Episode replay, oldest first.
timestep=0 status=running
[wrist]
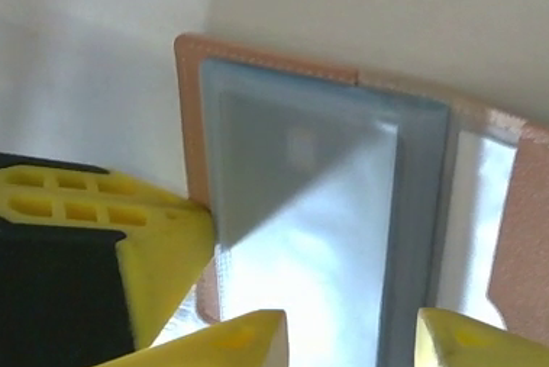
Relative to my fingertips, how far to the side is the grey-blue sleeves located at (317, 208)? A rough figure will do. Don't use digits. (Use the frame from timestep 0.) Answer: Left: eight millimetres.
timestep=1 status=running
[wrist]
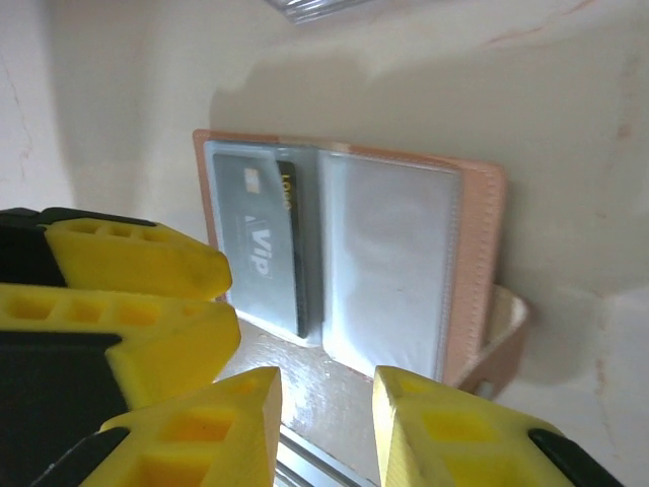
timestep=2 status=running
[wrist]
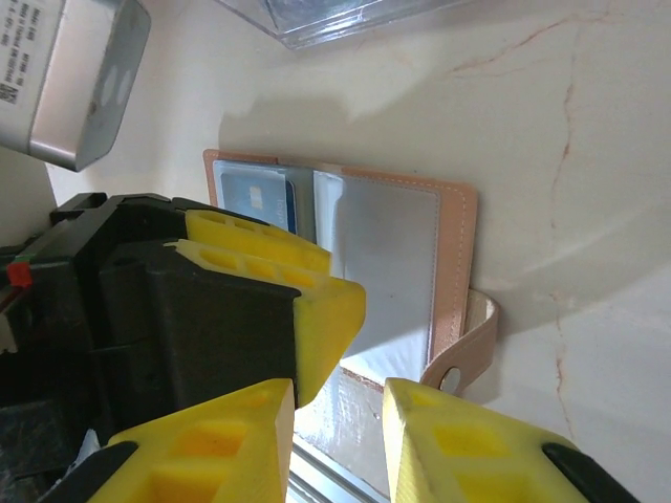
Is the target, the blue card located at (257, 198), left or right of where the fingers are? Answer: Left.
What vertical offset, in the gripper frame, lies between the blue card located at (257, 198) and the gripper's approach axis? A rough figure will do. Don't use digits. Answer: Up: six millimetres.
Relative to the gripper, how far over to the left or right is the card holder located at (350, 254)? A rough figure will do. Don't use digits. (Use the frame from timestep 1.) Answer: Right: nine millimetres.
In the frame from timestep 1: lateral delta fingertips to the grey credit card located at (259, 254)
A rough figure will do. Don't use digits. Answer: Left: thirty-two millimetres.
